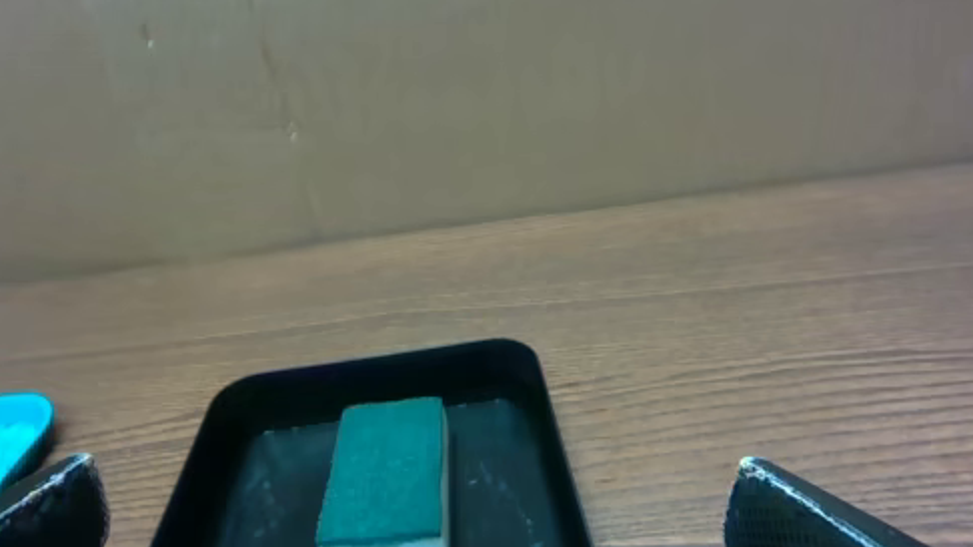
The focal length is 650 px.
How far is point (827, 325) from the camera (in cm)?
40.0
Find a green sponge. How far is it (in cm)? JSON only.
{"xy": [385, 509], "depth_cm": 29.0}
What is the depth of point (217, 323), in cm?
54.4
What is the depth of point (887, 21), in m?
0.523
